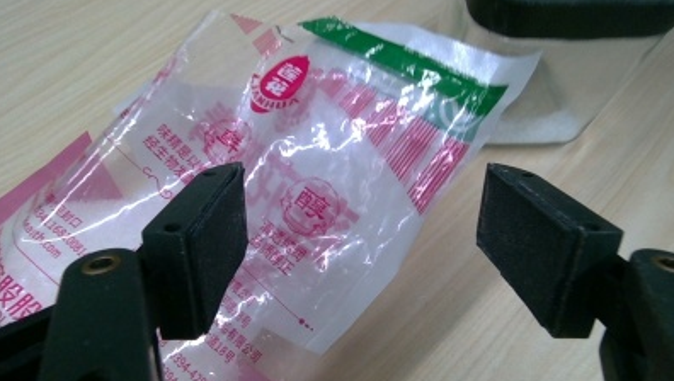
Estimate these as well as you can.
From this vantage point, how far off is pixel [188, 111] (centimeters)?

Somewhere near 13.5 cm.

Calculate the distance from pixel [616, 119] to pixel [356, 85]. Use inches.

Close to 6.0 in.

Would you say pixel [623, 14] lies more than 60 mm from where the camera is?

yes

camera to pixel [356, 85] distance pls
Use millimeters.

The depth is 135 mm.

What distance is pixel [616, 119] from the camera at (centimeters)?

That's 19.3 cm.

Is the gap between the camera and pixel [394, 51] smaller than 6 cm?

no

